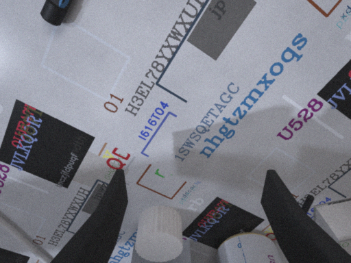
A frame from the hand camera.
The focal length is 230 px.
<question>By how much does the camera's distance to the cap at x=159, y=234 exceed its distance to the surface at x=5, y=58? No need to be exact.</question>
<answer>0.04 m</answer>
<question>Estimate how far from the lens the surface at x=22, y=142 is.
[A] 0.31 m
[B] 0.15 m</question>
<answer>[B] 0.15 m</answer>
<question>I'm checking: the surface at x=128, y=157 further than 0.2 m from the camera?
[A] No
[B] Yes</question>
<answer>[A] No</answer>
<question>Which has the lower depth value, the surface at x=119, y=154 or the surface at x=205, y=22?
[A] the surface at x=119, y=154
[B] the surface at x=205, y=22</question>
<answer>[B] the surface at x=205, y=22</answer>
